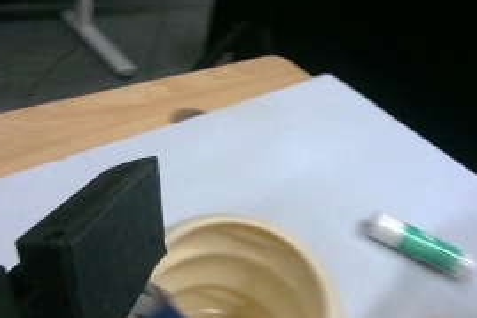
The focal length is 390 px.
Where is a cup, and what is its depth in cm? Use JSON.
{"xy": [252, 297], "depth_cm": 23.3}
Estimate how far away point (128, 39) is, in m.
1.705
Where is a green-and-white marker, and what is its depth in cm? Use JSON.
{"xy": [421, 244], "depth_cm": 34.4}
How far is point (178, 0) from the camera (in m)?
2.195
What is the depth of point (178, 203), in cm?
31.6
